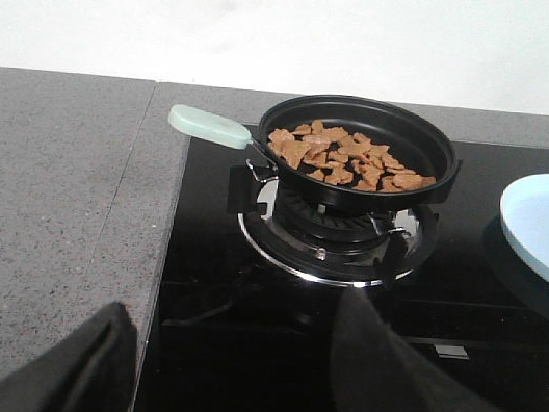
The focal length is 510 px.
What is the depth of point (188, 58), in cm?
66.8
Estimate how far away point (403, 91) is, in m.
0.688
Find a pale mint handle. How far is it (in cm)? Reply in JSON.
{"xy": [199, 124], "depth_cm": 36.6}
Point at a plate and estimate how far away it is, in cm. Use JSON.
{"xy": [539, 203], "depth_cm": 51.2}
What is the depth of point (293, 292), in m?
0.407
